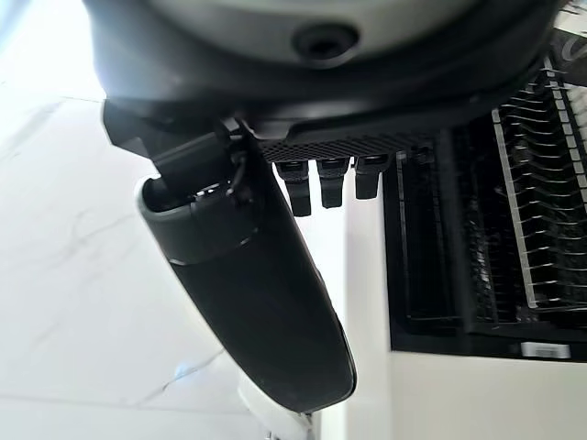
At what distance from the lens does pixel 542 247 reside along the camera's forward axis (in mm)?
332

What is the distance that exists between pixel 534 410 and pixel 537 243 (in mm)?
185

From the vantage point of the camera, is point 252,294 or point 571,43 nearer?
point 252,294

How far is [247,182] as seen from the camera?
0.190ft

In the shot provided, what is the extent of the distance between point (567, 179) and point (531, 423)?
12.05 inches

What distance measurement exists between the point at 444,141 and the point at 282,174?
12.74 inches

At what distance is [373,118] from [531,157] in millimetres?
456

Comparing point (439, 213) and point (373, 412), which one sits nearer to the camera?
point (373, 412)

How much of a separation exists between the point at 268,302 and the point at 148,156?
0.041 m

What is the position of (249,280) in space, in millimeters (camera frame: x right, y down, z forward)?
(-10, 12, 63)

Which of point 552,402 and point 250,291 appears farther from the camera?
point 552,402

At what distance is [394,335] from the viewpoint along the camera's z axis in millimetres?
269

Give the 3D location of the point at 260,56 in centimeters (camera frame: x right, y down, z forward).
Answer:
(-0.5, -2.7, 4.3)

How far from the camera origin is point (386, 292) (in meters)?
0.263

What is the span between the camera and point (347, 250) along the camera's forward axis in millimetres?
258

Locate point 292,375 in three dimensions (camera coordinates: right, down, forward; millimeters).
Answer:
(0, 40, 76)

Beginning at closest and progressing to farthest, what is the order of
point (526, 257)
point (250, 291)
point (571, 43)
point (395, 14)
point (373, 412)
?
point (395, 14) → point (250, 291) → point (373, 412) → point (526, 257) → point (571, 43)

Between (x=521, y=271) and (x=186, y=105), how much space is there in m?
0.404

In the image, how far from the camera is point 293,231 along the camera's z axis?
6.6 centimetres

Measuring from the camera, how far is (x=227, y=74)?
0.045m

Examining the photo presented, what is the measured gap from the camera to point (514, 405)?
266 mm

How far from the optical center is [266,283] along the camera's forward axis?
0.064 metres

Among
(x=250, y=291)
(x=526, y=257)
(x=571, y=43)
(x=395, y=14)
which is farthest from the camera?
(x=571, y=43)
